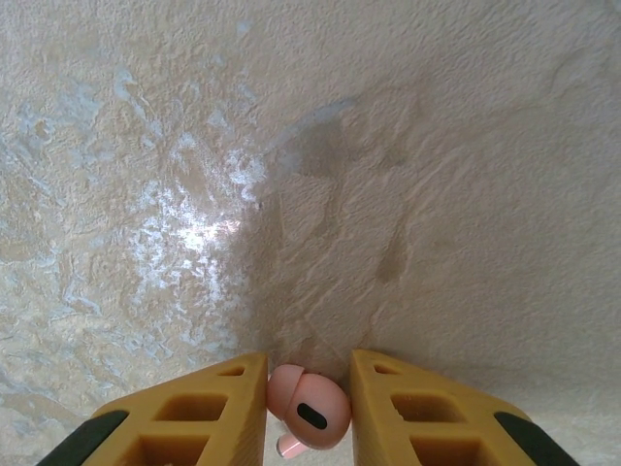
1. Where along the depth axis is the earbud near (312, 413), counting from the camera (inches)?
~3.4 in
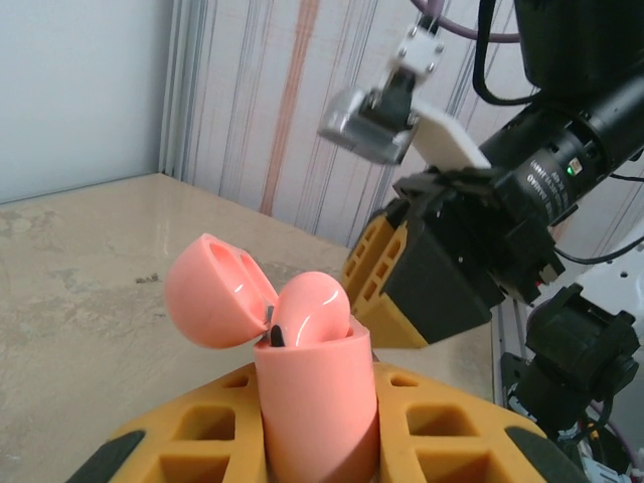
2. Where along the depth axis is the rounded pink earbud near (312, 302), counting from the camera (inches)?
~2.8 in
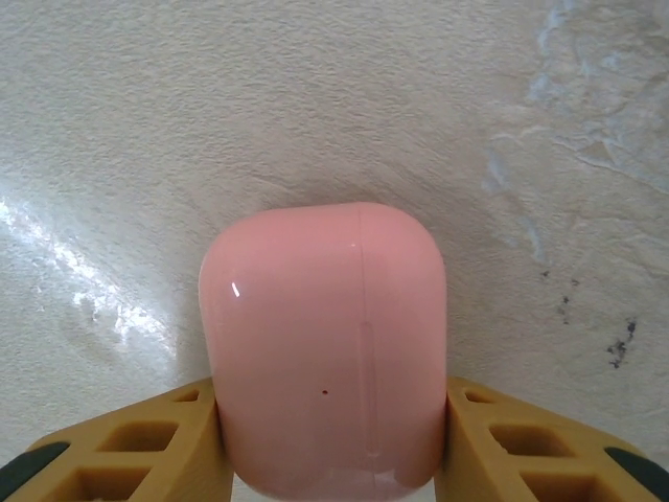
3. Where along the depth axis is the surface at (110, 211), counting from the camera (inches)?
~3.4 in
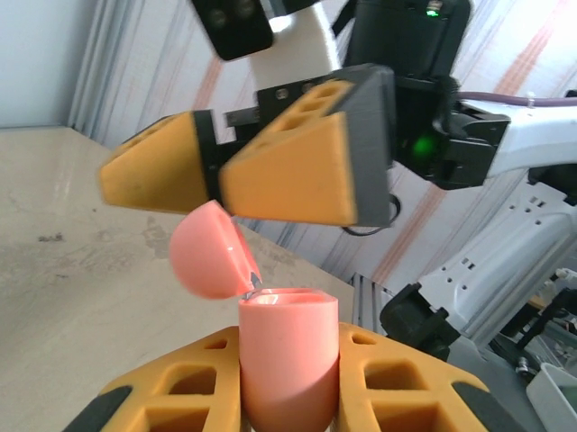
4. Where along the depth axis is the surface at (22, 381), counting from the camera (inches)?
~11.6 in
